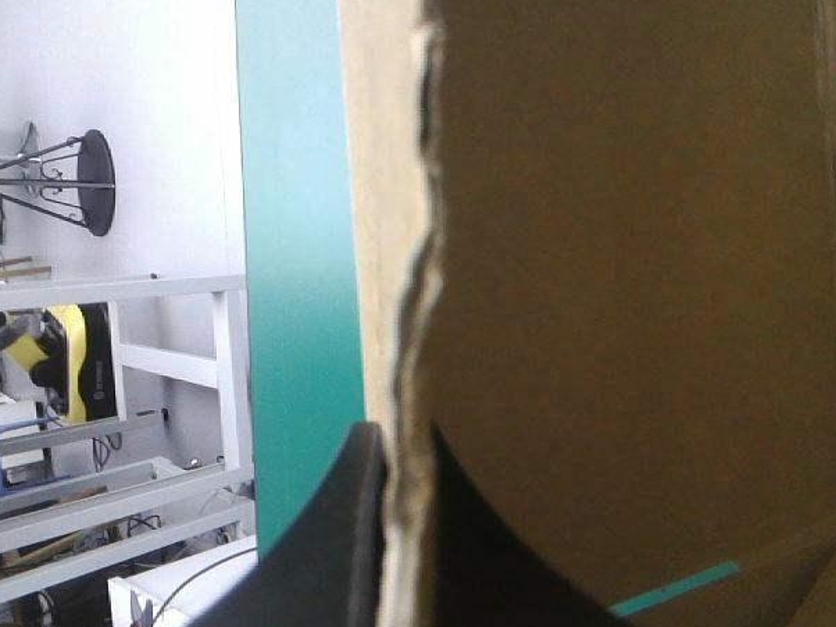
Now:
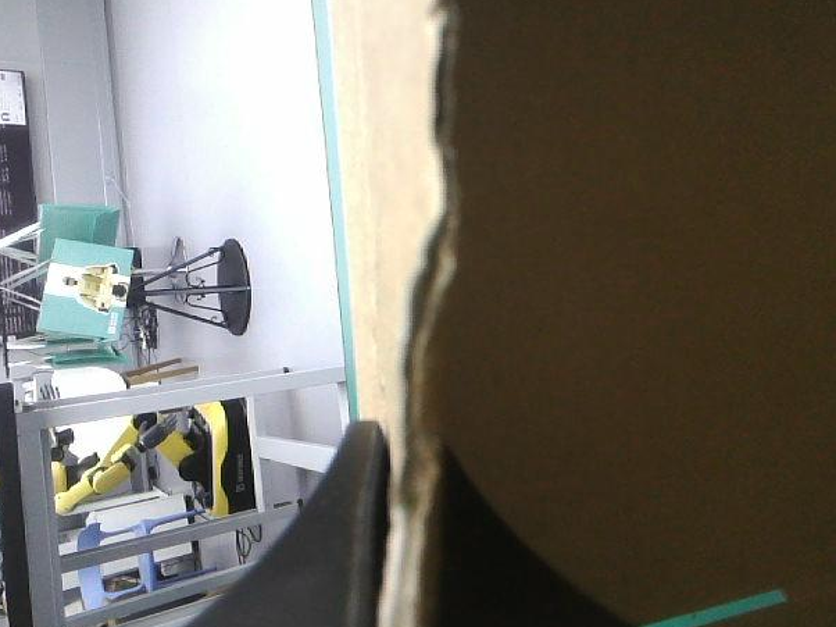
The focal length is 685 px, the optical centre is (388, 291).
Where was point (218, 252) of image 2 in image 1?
[79, 143]
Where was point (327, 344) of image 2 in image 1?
[200, 252]
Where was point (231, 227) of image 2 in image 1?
[95, 116]
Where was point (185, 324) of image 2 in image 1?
[38, 219]
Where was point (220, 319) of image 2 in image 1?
[79, 216]
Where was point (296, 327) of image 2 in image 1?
[167, 232]
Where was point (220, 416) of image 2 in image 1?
[77, 320]
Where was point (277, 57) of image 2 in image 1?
out of view
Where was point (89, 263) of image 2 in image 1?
out of view
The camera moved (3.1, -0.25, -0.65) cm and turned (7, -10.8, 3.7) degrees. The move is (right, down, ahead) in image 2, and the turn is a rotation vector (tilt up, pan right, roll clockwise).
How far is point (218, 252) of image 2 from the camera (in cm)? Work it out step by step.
Same point in image 1: (79, 143)
Lens distortion: small
Without the rotation = (79, 143) rotated by (-7, 10.8, -3.7) degrees = (222, 250)
Parallax in x = 222 - 218 = 4 px, too small to triangulate
Depth by eye: about 334.4 cm
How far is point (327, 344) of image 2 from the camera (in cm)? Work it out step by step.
Same point in image 1: (200, 252)
Lens distortion: small
Without the rotation = (200, 252) rotated by (-7, 10.8, -3.7) degrees = (334, 344)
Parallax in x = 334 - 327 = 7 px, too small to triangulate
Depth by eye: about 251.2 cm
